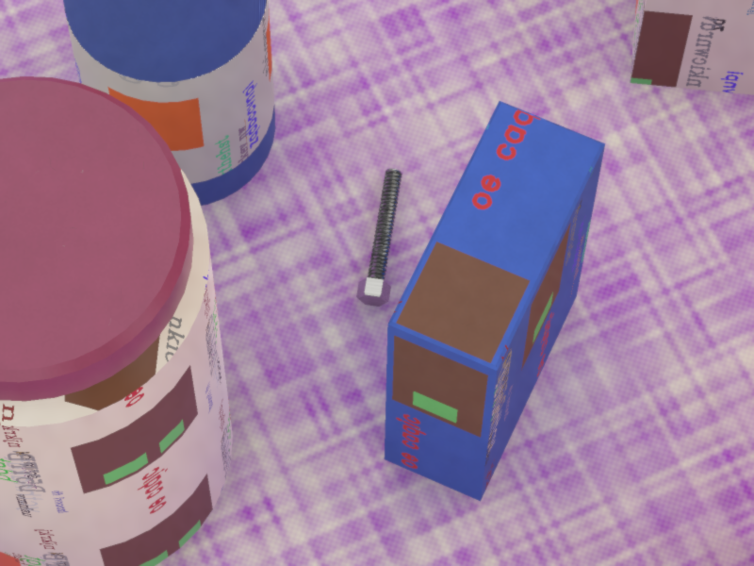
Nearer to camera: the bolt near (377, 270), or the box near (488, 299)?
(A) the box (B) the bolt

(A) the box

Nearer to camera: the surface at (735, 63), or the surface at (63, 155)?
(A) the surface at (735, 63) (B) the surface at (63, 155)

(B) the surface at (63, 155)

Nearer to camera: the surface at (41, 263), or the surface at (227, 335)?
(A) the surface at (41, 263) (B) the surface at (227, 335)

(A) the surface at (41, 263)

Nearer to camera: the surface at (14, 71), or the surface at (8, 516)?
(A) the surface at (8, 516) (B) the surface at (14, 71)

(A) the surface at (8, 516)

Depth to the surface at (414, 404), please.
(A) 110 cm (B) 65 cm (C) 187 cm

(B) 65 cm

